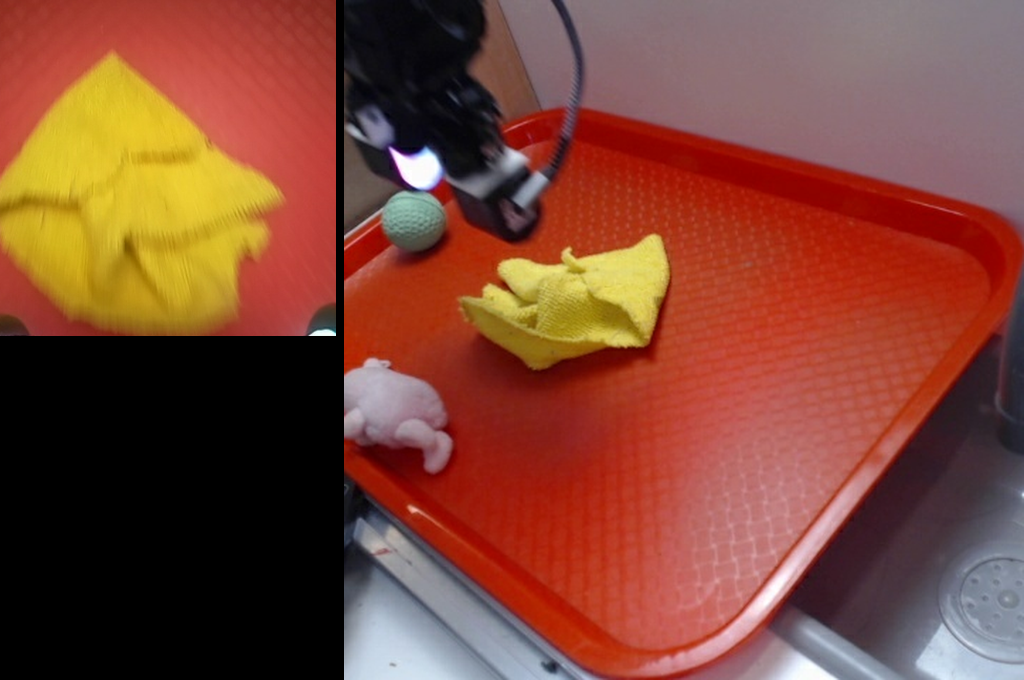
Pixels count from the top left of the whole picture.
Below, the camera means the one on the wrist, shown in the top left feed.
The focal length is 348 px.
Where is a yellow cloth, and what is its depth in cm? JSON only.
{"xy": [130, 226], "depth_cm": 16.7}
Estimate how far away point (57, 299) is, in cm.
17.1
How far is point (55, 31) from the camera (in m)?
0.18
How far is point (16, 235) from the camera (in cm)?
16.9
